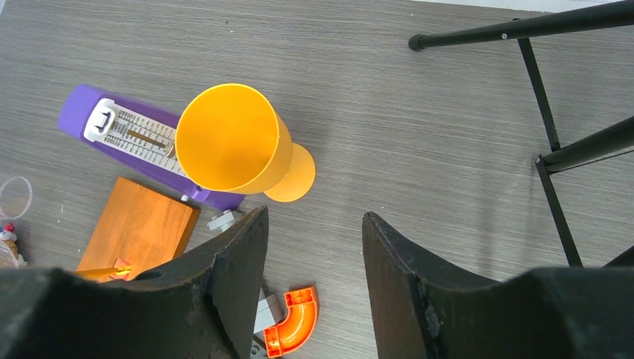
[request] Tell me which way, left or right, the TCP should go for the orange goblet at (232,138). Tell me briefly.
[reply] My answer: left.
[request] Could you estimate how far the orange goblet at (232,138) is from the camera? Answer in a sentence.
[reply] It's about 30.7 cm away.
